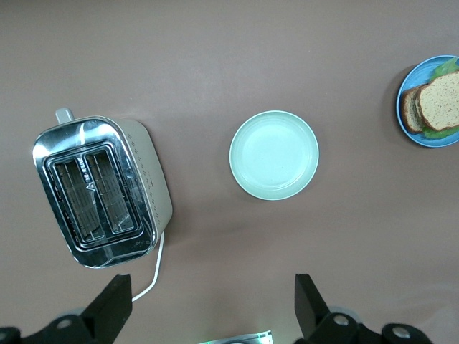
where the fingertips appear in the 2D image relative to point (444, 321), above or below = above
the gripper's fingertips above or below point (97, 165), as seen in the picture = below
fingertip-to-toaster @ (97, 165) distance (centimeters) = 36
